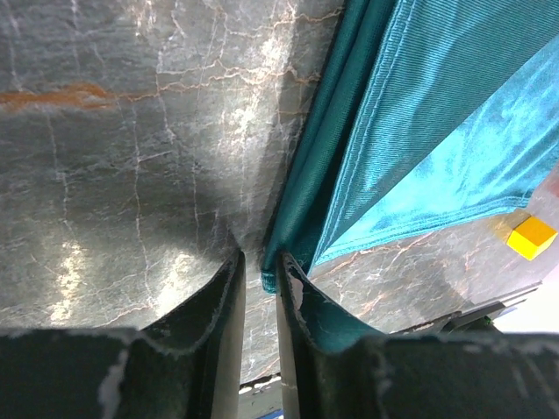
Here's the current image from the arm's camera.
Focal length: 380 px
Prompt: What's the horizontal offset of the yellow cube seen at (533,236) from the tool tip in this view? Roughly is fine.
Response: That's 249 mm right.

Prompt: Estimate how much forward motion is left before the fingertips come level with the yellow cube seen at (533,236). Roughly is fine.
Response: Around 119 mm forward.

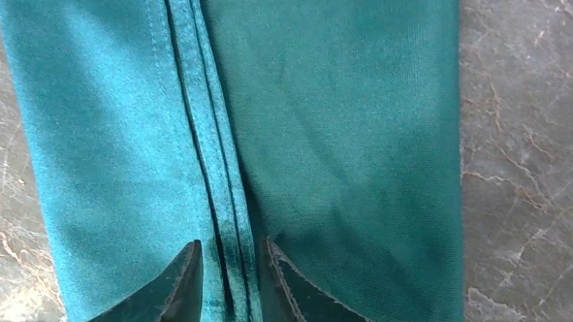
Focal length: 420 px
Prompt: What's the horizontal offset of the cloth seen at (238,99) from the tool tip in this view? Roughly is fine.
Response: That's 3 mm right.

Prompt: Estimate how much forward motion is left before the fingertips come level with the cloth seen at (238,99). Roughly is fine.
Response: Around 42 mm forward.

